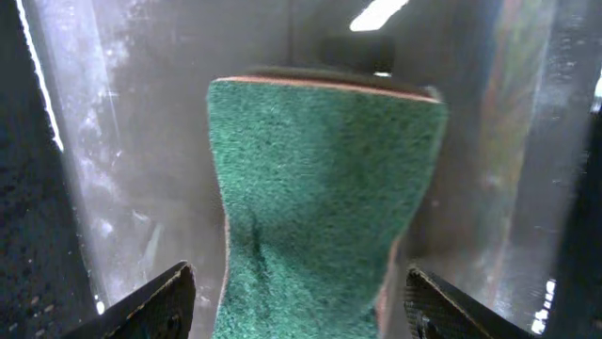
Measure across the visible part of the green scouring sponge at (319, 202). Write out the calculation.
True span ≈ 5.0 cm
Endpoints: (222, 202), (419, 202)
Span in pixels = 419 - 222 = 197 px
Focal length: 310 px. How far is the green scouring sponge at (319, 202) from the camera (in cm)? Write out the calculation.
Distance = focal length · true span / span in pixels = 310 · 5.0 / 197 = 7.9 cm
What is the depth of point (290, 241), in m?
0.080
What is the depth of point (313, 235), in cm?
7.8
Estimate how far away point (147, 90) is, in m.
0.102
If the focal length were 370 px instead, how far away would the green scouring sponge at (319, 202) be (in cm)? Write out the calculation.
Distance = focal length · true span / span in pixels = 370 · 5.0 / 197 = 9.4 cm
